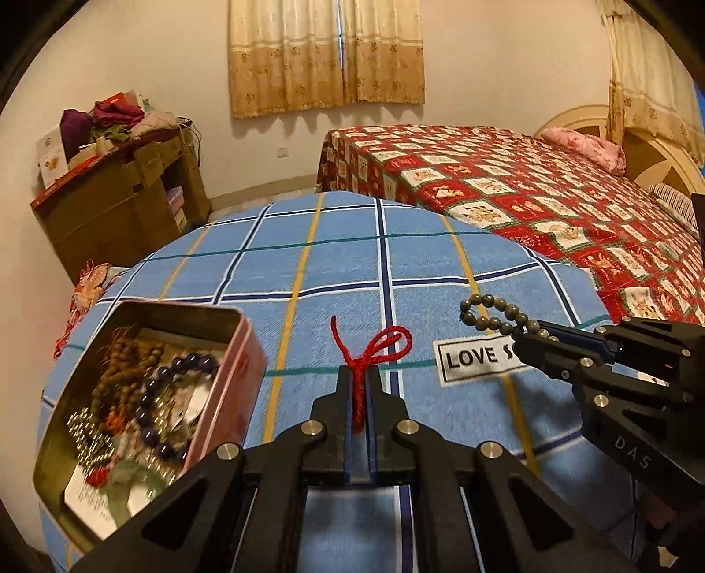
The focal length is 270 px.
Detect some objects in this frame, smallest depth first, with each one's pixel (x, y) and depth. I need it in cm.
1. dark blue bead bracelet: [206, 363], 16.0 cm
2. bed: [373, 264], 25.4 cm

